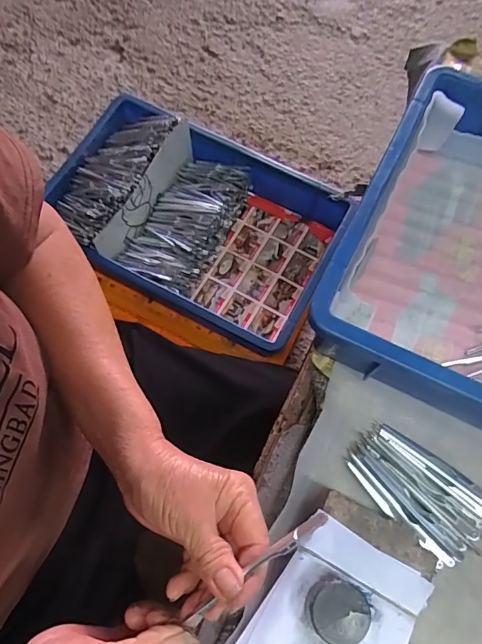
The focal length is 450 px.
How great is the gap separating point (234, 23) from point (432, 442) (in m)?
1.221

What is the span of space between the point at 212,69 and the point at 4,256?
1.090 metres

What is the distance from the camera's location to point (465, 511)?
0.344 meters

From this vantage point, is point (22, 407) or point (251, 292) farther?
point (251, 292)

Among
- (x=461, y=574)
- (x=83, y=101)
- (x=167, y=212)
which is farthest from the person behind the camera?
(x=83, y=101)

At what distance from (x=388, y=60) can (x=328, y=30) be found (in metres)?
0.173

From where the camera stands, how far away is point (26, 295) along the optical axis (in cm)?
29.6

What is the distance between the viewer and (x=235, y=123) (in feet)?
3.922

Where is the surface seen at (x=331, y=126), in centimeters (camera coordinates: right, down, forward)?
(21.6, -45.4, 119.4)

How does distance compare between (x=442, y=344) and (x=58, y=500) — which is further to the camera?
(x=442, y=344)

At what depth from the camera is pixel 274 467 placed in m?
0.367

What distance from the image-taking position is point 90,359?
29.7 centimetres

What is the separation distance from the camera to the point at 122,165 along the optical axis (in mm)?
697

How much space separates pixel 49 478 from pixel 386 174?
1.139 ft

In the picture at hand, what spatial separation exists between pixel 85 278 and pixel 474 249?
35.3 centimetres

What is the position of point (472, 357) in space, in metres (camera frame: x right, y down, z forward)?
(0.202, 0.035, 0.404)

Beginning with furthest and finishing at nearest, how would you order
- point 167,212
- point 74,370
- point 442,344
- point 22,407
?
point 167,212 > point 442,344 > point 74,370 > point 22,407

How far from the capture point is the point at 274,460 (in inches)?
14.69

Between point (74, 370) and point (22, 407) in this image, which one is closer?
point (22, 407)

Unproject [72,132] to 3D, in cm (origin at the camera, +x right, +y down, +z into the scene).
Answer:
(-39.7, -42.8, 112.6)

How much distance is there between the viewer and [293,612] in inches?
10.92

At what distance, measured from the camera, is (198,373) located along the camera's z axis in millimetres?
454

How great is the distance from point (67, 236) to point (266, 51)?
3.647ft
